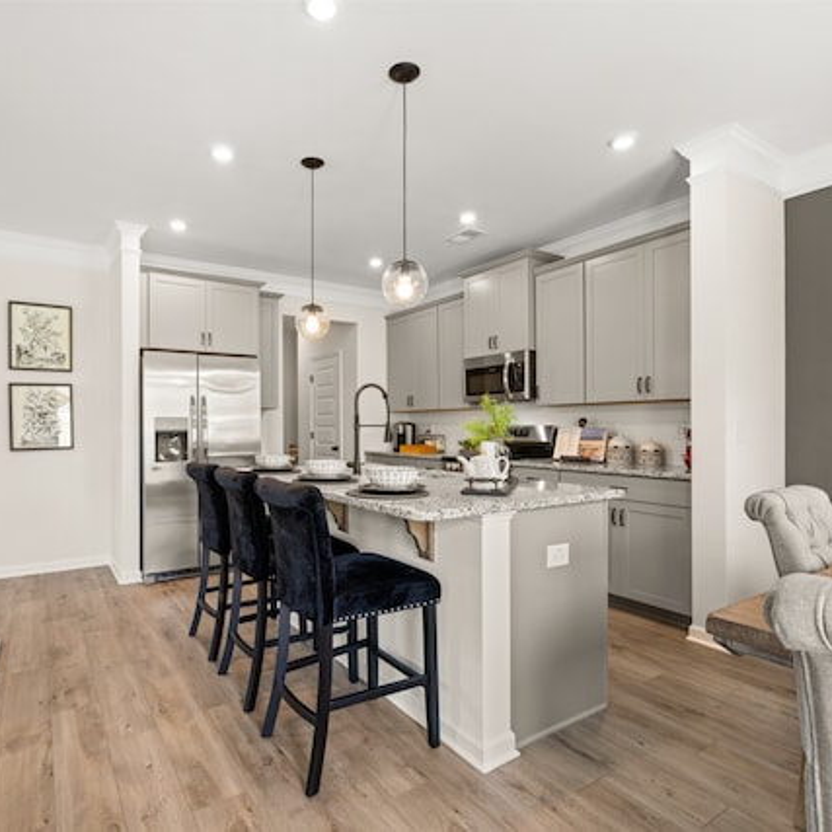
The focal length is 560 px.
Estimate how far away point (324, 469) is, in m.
2.711
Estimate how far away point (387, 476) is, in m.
2.238
